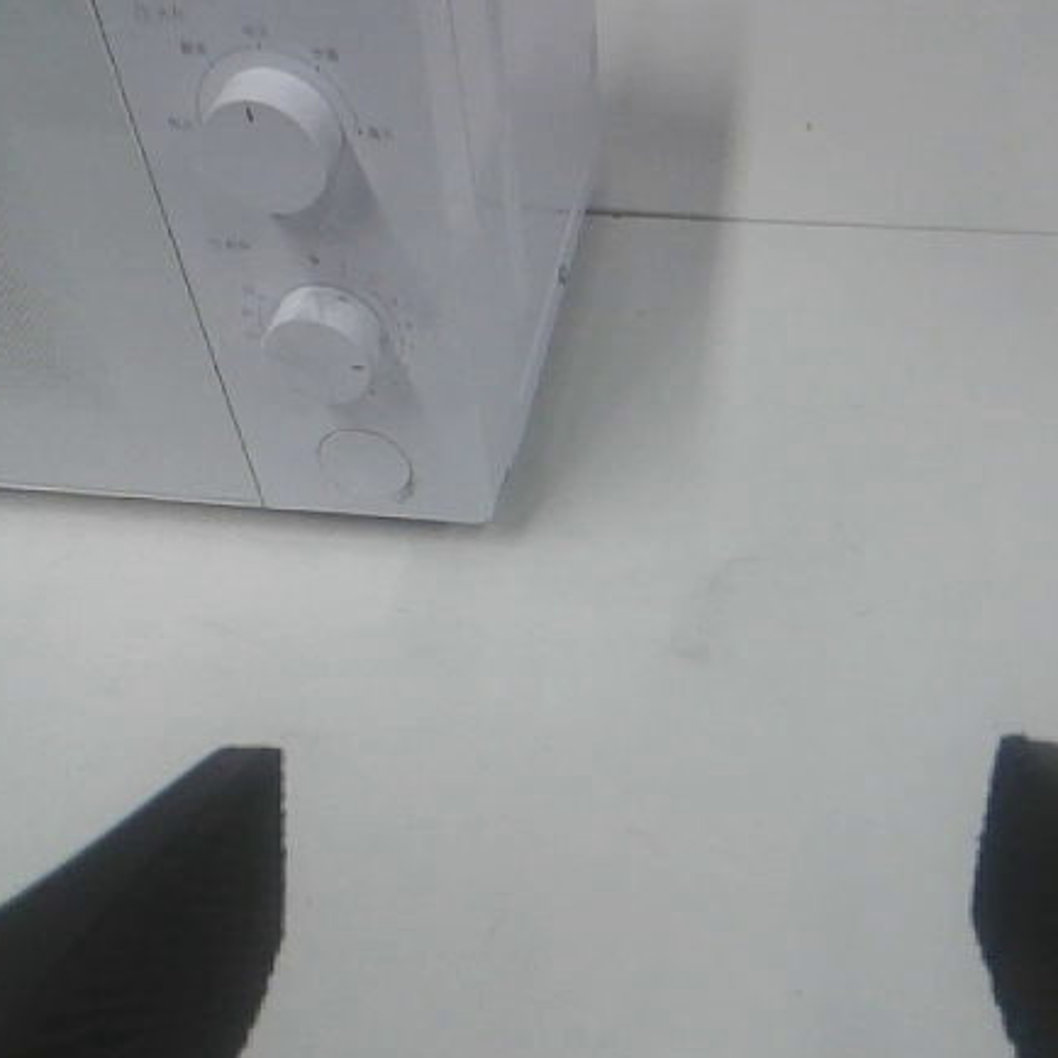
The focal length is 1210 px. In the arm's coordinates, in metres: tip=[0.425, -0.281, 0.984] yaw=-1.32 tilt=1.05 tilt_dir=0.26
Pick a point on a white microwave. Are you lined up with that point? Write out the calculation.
White microwave: at (205, 237)
Spot straight below the gripper: below the image
Error right in the image: about -0.131 m
Error up in the image: about 0.264 m
Image right, in the arm's axes = (cos(yaw), sin(yaw)) = (cos(-1.32), sin(-1.32)) = (0.248, -0.969)
Image up, in the arm's axes = (-sin(yaw), cos(yaw)) = (0.969, 0.248)
Move = error right * image right + error up * image up = -0.131 * (0.248, -0.969) + 0.264 * (0.969, 0.248) = (0.223, 0.192) m
New position = tip + move = (0.425, -0.281) + (0.223, 0.192) = (0.648, -0.089) m
Distance to move = sqrt(0.223^2 + 0.192^2) = 0.294 m
Lined up (within 0.02 m)? 0.294 >= 0.02, so no
